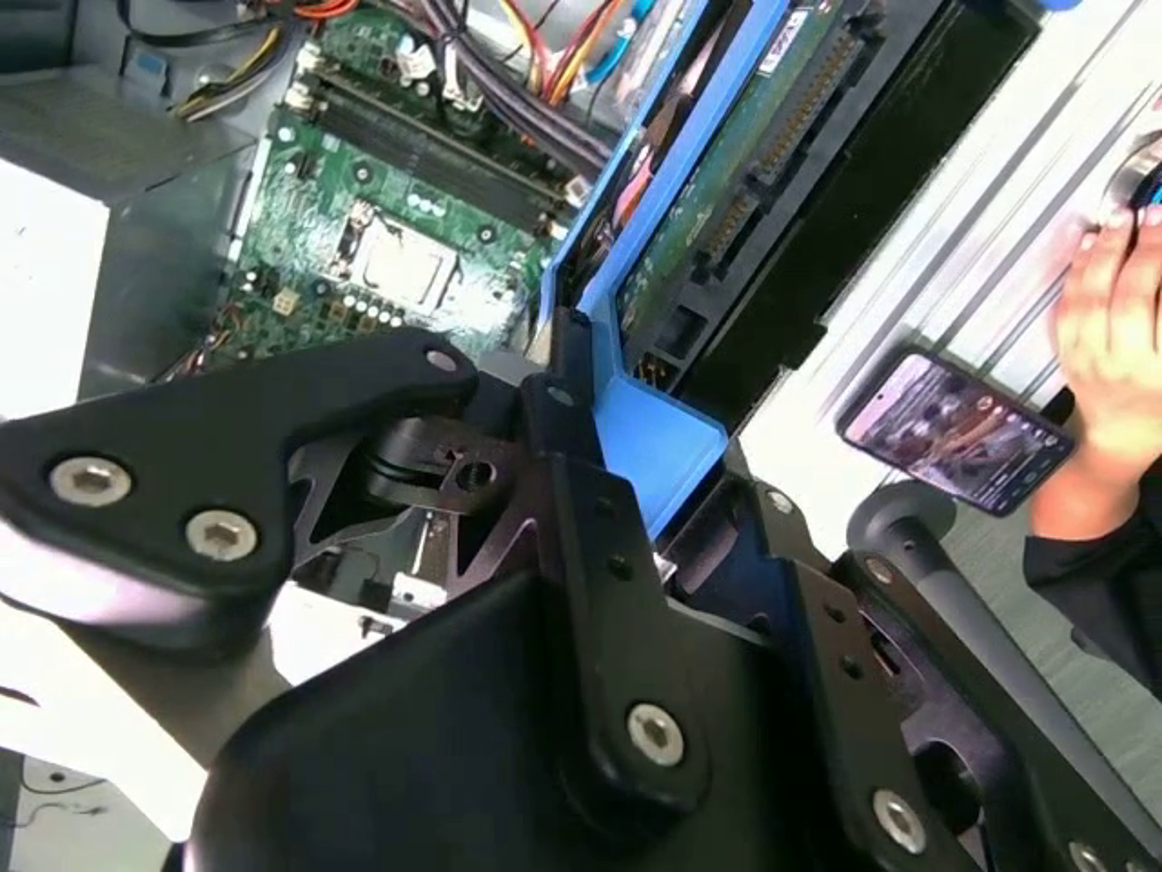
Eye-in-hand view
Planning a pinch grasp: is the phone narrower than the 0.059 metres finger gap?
No
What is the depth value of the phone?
Approx. 0.484 metres
